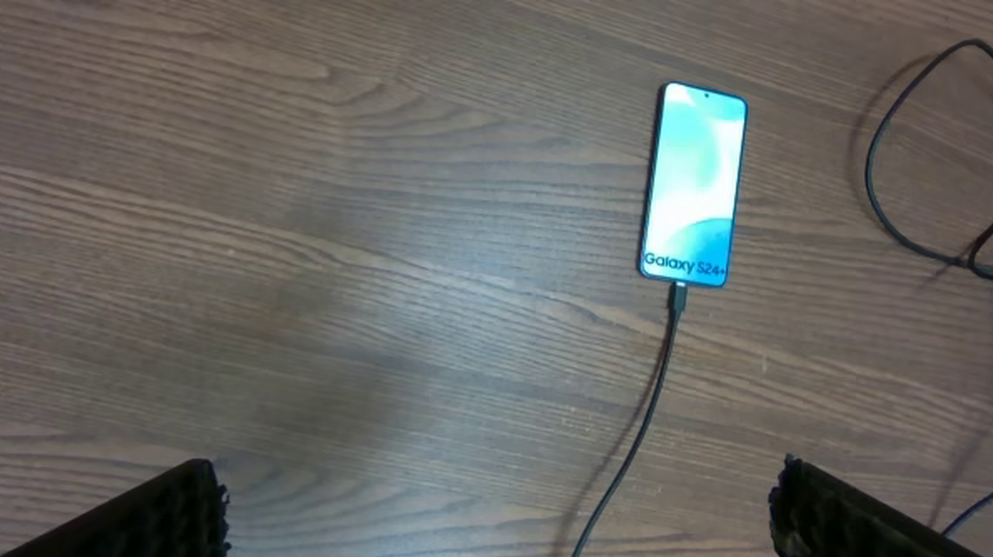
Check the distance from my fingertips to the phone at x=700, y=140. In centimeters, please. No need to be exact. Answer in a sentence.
It's 41 centimetres.
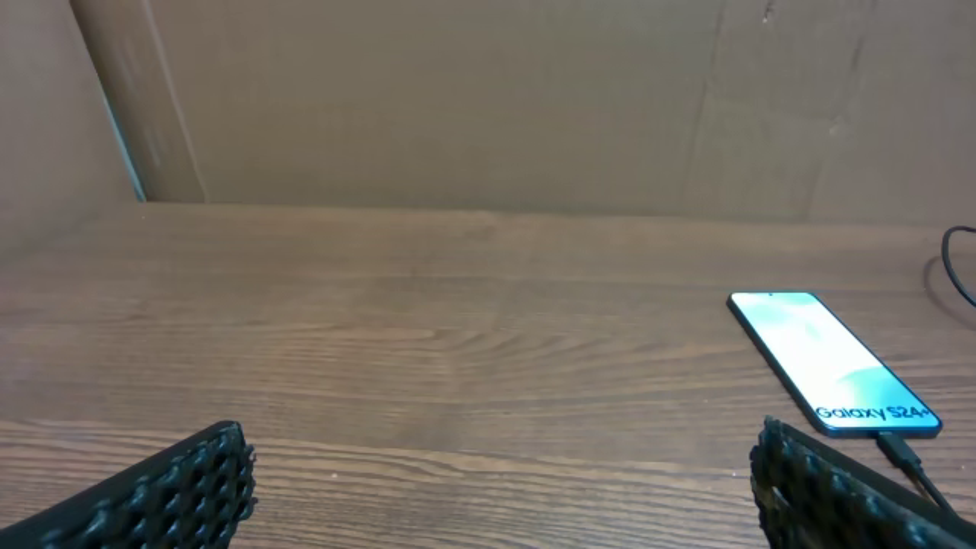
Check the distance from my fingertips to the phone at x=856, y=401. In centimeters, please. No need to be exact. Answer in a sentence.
It's 33 centimetres.
